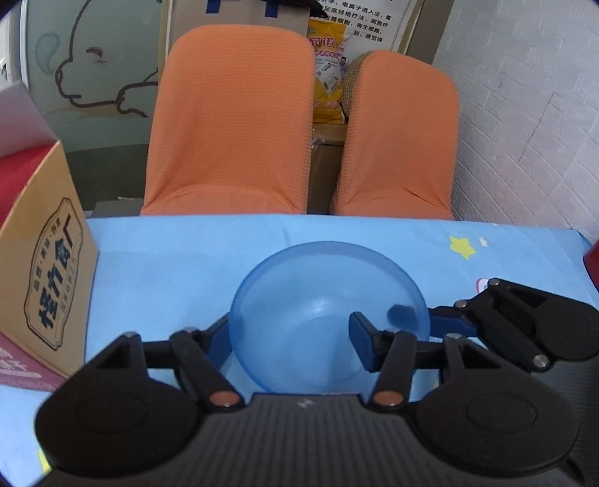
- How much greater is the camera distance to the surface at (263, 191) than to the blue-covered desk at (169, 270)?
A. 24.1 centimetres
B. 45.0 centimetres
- B
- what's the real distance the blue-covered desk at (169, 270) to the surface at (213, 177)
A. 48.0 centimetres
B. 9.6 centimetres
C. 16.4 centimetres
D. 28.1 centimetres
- A
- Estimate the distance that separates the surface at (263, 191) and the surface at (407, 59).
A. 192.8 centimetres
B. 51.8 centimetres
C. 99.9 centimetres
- B
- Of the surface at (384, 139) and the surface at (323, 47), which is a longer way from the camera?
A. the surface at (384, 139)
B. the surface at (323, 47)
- B
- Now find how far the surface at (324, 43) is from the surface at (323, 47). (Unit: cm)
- 1.5 centimetres.
